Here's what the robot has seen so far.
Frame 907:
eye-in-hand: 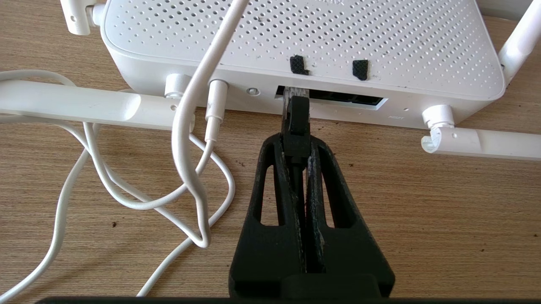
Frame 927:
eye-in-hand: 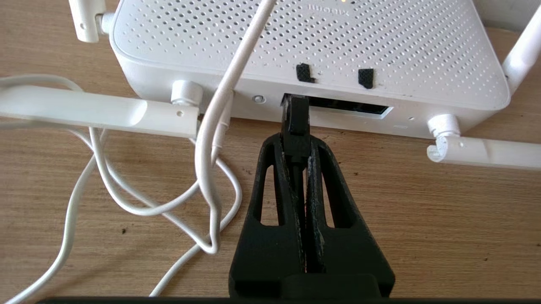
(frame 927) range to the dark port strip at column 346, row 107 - 13.9 cm
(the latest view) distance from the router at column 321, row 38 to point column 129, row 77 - 9.1 cm
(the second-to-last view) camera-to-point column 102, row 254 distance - 11.3 cm
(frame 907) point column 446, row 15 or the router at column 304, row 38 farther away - point column 446, row 15
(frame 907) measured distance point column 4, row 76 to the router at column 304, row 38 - 12.8 cm
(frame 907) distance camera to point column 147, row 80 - 12.6 cm
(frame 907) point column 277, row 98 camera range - 13.4 cm
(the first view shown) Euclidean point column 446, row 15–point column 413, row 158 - 7.9 cm
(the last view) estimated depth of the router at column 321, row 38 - 12.9 cm
